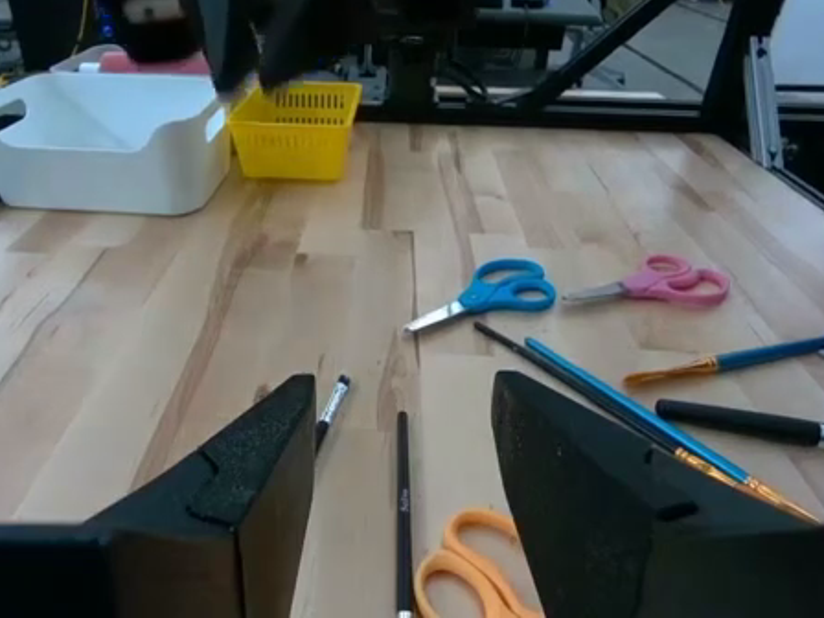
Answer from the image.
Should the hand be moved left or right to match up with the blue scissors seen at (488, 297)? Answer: Right
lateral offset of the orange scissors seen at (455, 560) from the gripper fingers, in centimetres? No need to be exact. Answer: 3 cm right
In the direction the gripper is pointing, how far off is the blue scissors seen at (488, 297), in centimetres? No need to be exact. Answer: 27 cm
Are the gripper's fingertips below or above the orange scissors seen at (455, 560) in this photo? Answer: Above
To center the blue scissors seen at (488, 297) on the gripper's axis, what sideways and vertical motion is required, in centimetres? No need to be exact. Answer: 8 cm right, 8 cm down
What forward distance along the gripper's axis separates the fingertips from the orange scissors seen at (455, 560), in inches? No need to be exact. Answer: 3 in
